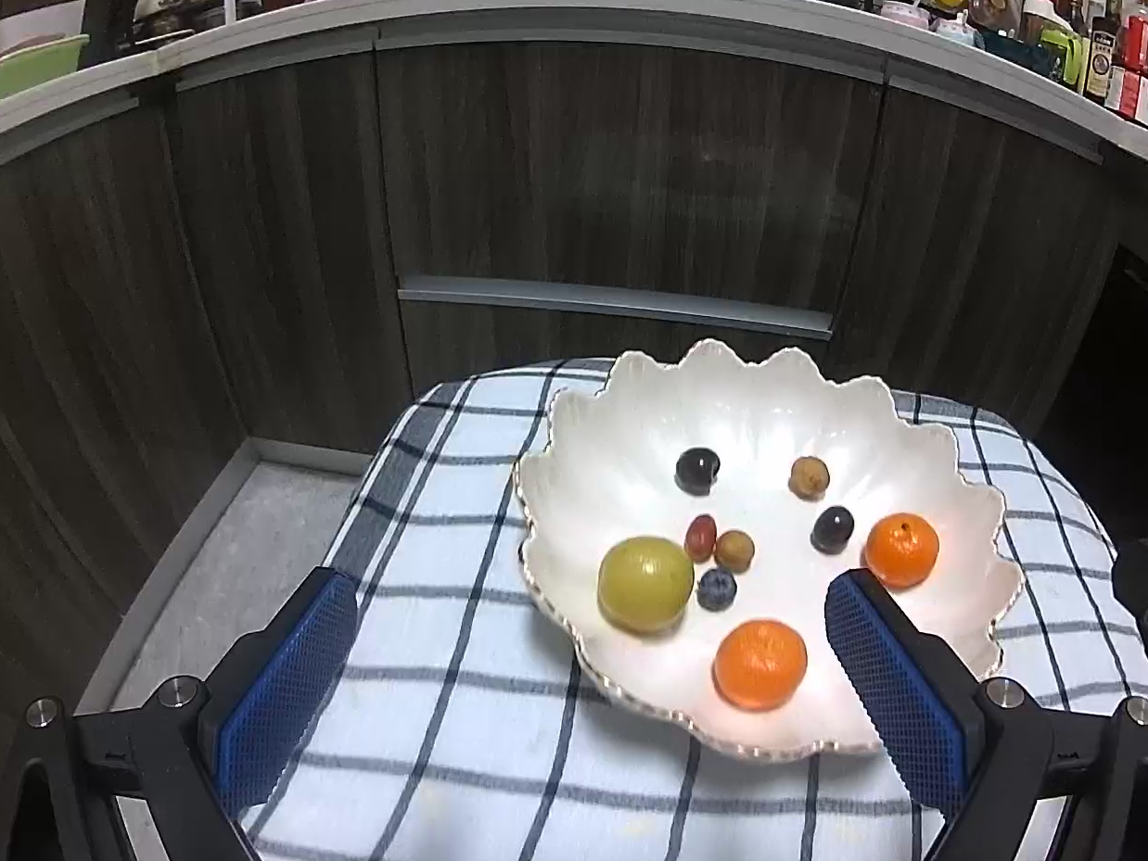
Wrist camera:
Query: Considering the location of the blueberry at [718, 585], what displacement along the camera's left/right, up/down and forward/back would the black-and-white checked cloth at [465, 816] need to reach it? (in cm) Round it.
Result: right: 12, up: 9, forward: 9
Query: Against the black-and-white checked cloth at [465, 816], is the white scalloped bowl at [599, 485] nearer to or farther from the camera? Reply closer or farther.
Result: farther
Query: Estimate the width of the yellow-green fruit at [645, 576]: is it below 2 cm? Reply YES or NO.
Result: NO
